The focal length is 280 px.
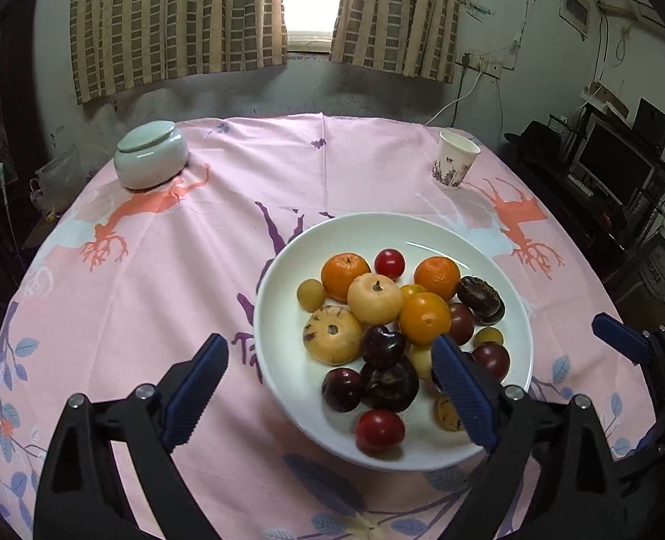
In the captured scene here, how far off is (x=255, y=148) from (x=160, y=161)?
0.566 feet

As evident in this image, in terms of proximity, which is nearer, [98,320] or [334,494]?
[334,494]

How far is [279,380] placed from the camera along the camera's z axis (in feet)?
0.58

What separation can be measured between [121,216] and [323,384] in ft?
1.21

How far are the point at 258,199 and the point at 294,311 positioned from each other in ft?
0.59

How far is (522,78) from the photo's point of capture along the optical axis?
81.2cm

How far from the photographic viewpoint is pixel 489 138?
1054 mm

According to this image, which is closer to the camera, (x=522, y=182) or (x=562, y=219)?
(x=522, y=182)

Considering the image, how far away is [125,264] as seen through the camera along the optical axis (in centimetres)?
25.7

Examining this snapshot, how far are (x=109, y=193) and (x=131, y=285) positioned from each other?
0.795 ft

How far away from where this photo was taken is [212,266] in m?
0.26

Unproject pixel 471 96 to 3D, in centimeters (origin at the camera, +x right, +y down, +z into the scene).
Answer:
(61.2, -74.8, 90.5)

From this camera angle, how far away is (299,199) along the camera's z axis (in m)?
0.36

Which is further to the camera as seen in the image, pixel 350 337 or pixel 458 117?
pixel 458 117

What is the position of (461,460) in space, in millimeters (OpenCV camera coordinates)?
(88, 131, 139)

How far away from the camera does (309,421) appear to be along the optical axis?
16.2cm

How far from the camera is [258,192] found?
0.36 m

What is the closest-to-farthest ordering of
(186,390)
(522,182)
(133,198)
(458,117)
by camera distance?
(186,390)
(133,198)
(522,182)
(458,117)

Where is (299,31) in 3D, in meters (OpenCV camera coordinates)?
(-0.120, -0.870, 0.718)

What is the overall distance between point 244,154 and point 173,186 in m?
0.13

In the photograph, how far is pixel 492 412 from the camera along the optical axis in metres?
0.07

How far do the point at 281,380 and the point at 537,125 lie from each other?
4.406 ft

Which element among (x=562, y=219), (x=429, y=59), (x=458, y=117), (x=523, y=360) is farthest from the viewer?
(x=458, y=117)
